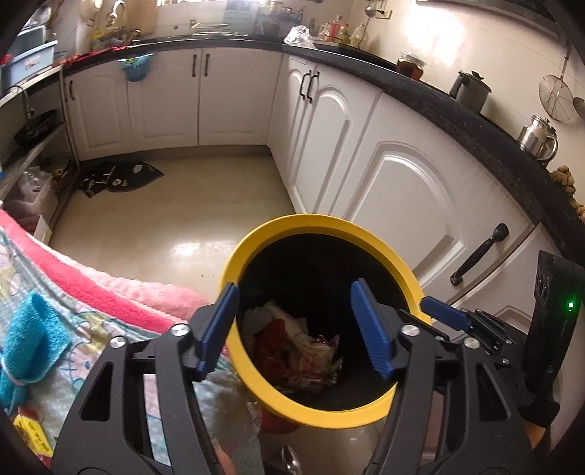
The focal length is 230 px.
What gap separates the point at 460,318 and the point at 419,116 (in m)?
0.33

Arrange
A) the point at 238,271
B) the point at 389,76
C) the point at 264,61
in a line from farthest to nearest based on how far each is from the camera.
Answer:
the point at 264,61
the point at 389,76
the point at 238,271

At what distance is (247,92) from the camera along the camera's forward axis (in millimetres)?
1014

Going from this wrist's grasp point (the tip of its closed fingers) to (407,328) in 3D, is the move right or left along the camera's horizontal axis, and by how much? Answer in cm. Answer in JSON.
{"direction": "right", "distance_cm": 4.6}

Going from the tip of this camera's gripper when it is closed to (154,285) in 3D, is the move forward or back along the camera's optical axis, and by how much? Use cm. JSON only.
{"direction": "forward", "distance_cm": 4.0}

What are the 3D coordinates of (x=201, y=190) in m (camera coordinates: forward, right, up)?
(1.082, -0.466, 0.219)

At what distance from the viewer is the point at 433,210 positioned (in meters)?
0.32

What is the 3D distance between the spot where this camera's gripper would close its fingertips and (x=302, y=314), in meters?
0.32

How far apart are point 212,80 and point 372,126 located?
0.93 m

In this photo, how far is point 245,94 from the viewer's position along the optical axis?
1023 millimetres

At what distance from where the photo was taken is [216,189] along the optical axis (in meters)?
1.11

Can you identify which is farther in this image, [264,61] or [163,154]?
[163,154]

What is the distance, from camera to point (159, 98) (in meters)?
0.87

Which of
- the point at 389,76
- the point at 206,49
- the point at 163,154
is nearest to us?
the point at 389,76

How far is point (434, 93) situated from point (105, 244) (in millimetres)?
1171

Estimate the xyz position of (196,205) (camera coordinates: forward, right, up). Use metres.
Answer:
(1.009, -0.457, 0.130)

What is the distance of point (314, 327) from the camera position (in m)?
0.43

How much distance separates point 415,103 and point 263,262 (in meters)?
0.36

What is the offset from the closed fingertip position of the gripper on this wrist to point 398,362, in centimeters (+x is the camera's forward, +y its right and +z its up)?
(-6.7, 3.7, -1.1)

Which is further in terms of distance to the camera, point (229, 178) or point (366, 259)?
point (229, 178)

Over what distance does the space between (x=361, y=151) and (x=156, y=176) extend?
3.632ft

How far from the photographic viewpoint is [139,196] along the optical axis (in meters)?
0.96

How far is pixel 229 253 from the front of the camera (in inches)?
34.57

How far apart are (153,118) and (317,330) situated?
1.26 meters

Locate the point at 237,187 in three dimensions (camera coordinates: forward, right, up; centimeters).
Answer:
(114.3, -28.9, 23.8)

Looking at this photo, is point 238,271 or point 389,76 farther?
point 389,76

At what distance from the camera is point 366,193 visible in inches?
19.29
